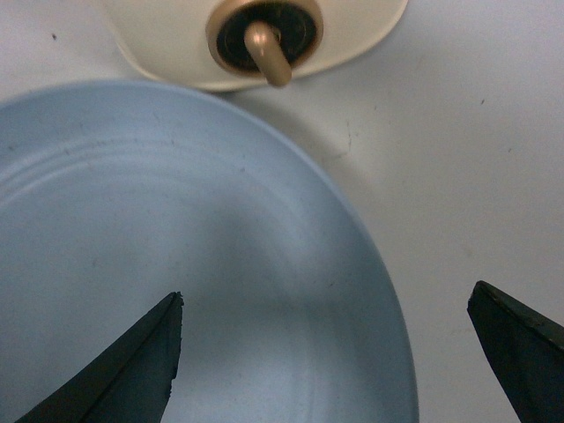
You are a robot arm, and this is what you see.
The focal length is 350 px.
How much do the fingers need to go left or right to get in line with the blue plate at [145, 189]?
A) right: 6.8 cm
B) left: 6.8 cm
B) left: 6.8 cm

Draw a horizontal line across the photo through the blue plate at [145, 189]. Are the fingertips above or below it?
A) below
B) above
A) below

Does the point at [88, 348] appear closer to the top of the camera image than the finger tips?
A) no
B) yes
A) no

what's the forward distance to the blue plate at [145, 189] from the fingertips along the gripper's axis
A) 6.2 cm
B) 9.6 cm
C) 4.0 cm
A) 6.2 cm

